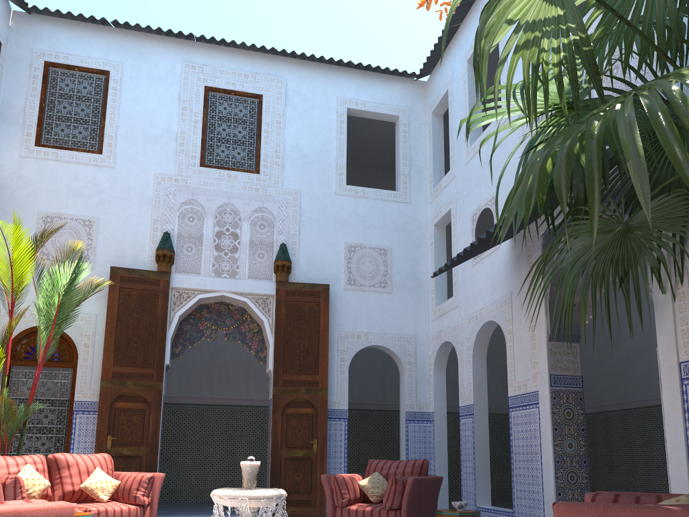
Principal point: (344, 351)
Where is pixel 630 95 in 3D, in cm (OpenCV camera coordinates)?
(90, -81, 186)

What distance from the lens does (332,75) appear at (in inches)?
274

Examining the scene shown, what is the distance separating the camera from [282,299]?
625 centimetres

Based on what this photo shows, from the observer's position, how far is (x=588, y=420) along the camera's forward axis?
29.5 ft

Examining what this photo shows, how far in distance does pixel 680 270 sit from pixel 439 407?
3523 millimetres

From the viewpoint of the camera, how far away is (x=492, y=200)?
17.6ft

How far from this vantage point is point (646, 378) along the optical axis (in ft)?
25.8

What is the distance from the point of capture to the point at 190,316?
6.36 m

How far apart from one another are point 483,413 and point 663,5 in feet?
12.0

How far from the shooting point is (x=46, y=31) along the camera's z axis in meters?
6.23

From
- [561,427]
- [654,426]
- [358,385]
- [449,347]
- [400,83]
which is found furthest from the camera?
[358,385]

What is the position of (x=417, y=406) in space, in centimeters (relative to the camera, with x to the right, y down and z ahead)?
(80, 61, 649)

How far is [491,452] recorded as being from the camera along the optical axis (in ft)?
29.8

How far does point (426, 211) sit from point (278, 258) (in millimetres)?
1920

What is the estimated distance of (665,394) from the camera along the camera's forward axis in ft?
10.6

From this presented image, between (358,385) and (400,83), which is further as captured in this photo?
(358,385)

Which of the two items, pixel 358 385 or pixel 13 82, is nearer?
pixel 13 82

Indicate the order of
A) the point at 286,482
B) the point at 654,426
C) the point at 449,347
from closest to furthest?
the point at 286,482 → the point at 449,347 → the point at 654,426

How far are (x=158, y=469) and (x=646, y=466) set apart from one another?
20.2 feet

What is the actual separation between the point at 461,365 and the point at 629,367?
12.0 feet

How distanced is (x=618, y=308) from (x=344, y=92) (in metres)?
4.87

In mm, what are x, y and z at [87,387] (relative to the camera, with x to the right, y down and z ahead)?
(-2487, 346, 5710)

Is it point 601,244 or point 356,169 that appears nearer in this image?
point 601,244
